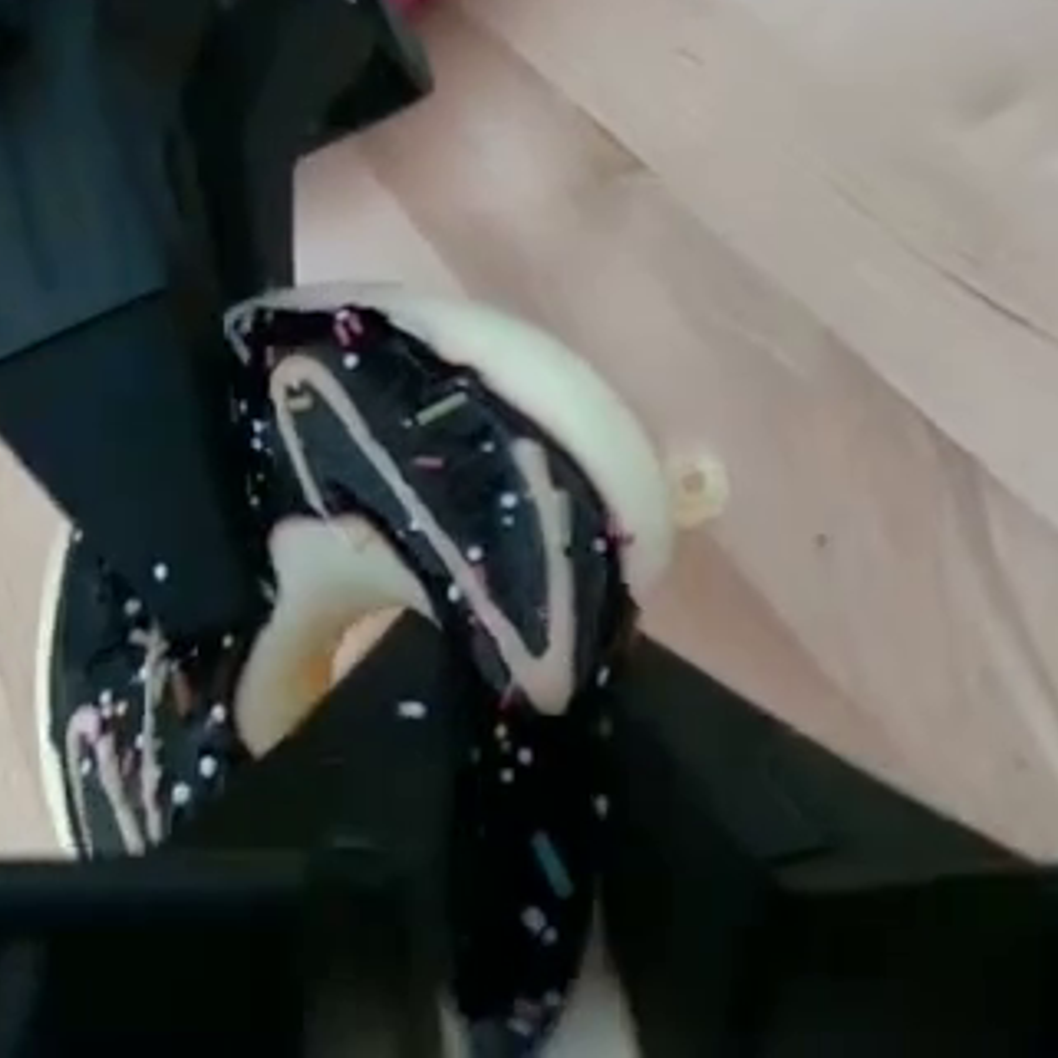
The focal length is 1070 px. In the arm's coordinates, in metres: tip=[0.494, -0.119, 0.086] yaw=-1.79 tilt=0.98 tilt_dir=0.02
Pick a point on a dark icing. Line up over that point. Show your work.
Dark icing: at (525, 858)
Spot straight below the gripper: (516, 662)
Offset right in the picture ~ 0.002 m
Offset up in the picture ~ -0.022 m
Picture right, in the arm's axes = (cos(yaw), sin(yaw)) = (cos(-1.79), sin(-1.79)) = (-0.217, -0.976)
Picture up, in the arm's axes = (-sin(yaw), cos(yaw)) = (0.976, -0.217)
Move = offset right * picture right + offset up * picture up = 0.002 * (-0.217, -0.976) + (-0.022) * (0.976, -0.217) = (-0.022, 0.003) m
New position = tip + move = (0.494, -0.119) + (-0.022, 0.003) = (0.472, -0.116) m
Length of the move = sqrt((-0.022)**2 + 0.003**2) = 0.022 m
Lined up before moving (within 0.02 m)? 0.022 >= 0.02, so no
